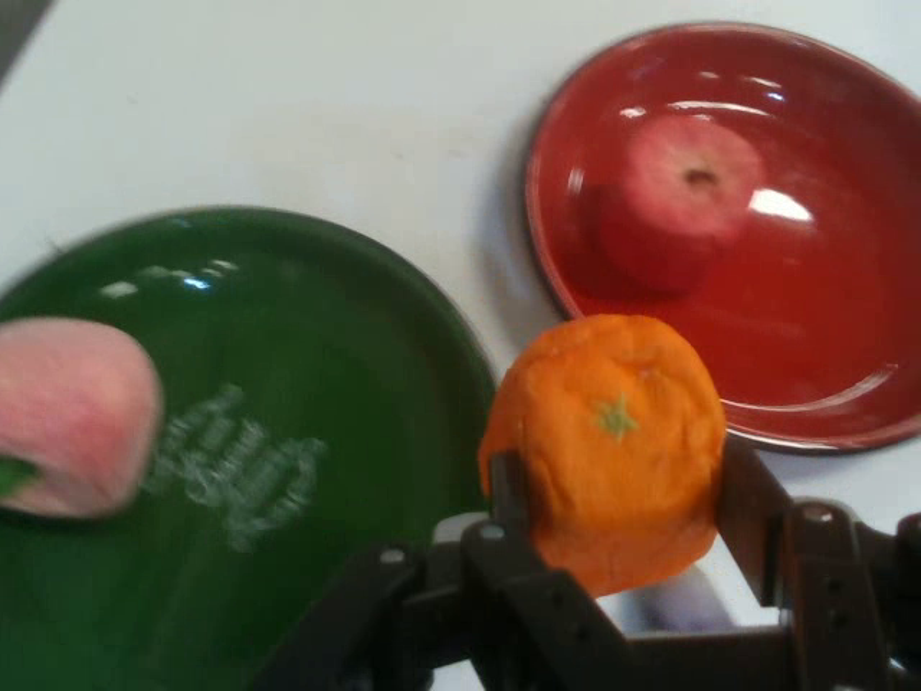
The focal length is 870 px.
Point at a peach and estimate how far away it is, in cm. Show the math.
Pixel: (71, 418)
Opposite edges: (82, 321), (82, 517)
Size in pixels = 517 − 321 = 196 px
True size ≈ 7.1 cm
Distance = focal length × true size ÷ size in pixels = 870 × 7.1 ÷ 196 = 31.5 cm
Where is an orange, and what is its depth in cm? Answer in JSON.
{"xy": [612, 439], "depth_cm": 17.4}
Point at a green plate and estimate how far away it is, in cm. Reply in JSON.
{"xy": [344, 360], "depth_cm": 37.6}
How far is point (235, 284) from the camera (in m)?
0.38
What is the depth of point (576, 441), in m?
0.17
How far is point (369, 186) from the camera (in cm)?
42.3
